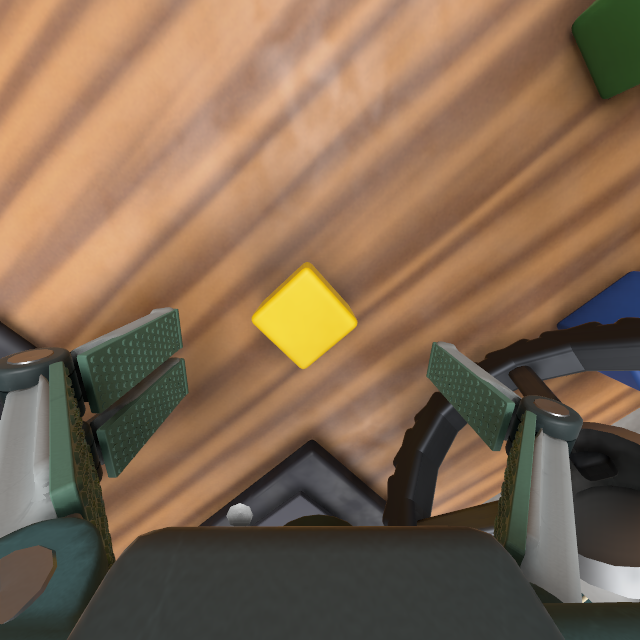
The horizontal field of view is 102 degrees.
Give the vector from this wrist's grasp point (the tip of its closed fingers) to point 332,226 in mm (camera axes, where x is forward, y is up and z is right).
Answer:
(45, 103, 18)

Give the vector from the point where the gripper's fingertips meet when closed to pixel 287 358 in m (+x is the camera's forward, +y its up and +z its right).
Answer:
(0.081, -0.014, -0.025)

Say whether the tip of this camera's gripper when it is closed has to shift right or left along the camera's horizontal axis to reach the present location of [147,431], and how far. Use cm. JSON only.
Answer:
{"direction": "left", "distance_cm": 8.3}

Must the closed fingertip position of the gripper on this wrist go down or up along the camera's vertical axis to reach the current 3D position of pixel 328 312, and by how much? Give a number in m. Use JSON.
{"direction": "up", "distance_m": 0.030}

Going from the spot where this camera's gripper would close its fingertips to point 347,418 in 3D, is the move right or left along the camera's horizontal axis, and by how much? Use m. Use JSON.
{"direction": "right", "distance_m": 0.037}

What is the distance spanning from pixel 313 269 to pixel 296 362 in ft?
0.239

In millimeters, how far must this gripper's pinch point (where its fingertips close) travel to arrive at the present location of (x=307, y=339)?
24

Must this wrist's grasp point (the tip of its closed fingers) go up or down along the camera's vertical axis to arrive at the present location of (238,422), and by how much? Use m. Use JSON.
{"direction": "down", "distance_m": 0.085}

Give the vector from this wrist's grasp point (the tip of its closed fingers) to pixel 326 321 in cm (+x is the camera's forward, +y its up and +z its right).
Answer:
(1.8, 2.3, 1.2)

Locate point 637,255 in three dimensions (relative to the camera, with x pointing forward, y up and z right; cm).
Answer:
(23.6, 5.9, 28.9)

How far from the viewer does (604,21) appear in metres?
0.166

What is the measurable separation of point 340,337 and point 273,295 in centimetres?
5.9

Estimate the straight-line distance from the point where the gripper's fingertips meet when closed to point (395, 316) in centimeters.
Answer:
11.0

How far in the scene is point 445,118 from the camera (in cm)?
19.8

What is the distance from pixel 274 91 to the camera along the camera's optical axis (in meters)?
0.189

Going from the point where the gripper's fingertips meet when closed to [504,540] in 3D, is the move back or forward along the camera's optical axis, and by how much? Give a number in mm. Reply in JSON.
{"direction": "back", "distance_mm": 114}

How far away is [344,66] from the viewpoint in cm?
18.6

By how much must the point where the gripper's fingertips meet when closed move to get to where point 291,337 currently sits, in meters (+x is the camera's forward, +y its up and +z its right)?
(0.021, 0.011, -0.014)

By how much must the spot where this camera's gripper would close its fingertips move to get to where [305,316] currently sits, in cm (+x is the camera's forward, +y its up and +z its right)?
(1.6, 2.7, -0.3)

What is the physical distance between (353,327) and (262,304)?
0.073 meters
